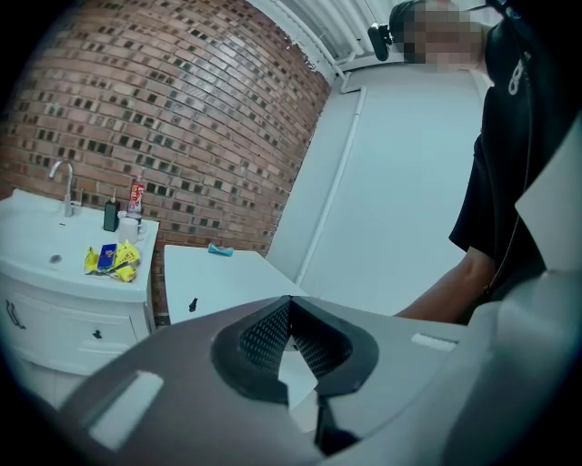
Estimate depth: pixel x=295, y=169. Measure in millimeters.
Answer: 1105 mm.
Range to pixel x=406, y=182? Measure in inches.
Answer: 24.3 in.
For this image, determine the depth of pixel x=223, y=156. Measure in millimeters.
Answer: 698 mm.
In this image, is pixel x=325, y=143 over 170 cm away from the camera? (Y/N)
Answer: N.
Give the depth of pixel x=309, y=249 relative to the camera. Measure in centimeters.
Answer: 93.5 cm.
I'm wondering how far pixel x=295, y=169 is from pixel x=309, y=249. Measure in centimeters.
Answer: 67.7 cm.
